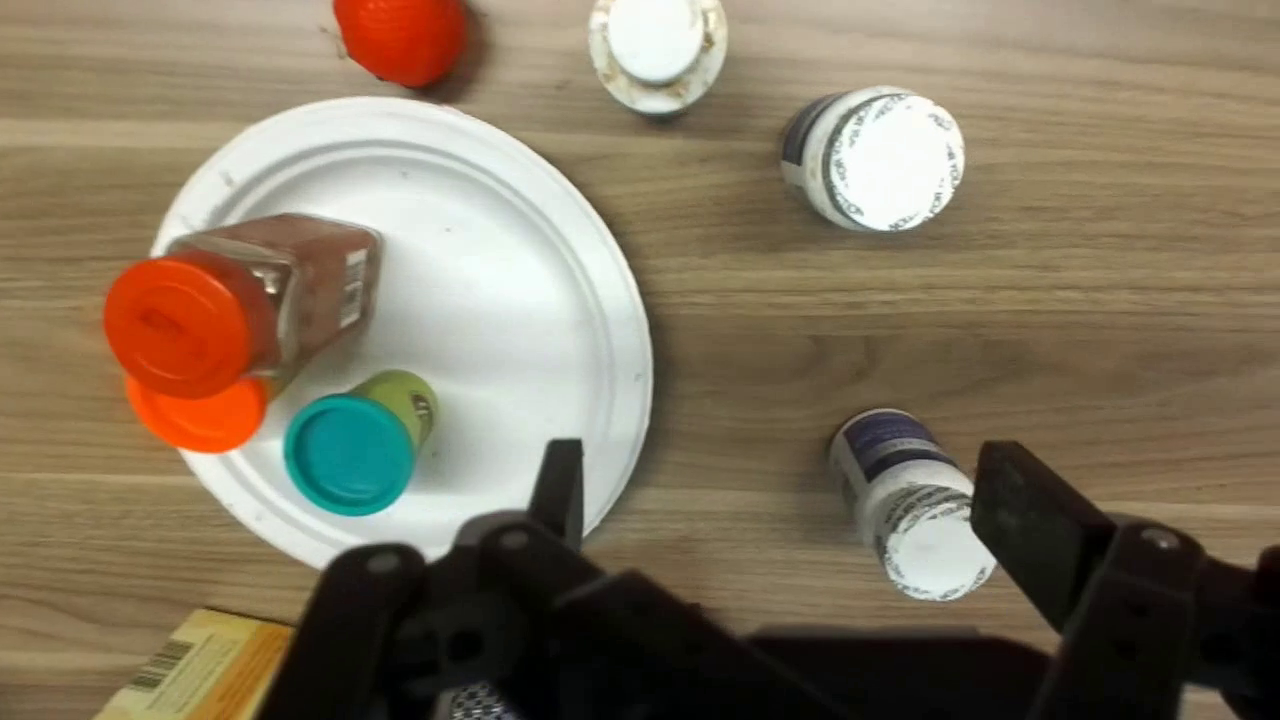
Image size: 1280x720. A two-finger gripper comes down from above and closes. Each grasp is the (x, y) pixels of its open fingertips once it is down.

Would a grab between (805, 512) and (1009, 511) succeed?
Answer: Yes

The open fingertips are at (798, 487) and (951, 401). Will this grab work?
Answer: No

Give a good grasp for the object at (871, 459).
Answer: [[835, 544], [987, 465]]

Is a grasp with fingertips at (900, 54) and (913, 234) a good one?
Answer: Yes

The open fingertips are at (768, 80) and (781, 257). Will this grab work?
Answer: No

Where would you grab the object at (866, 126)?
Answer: [[840, 255], [887, 54]]

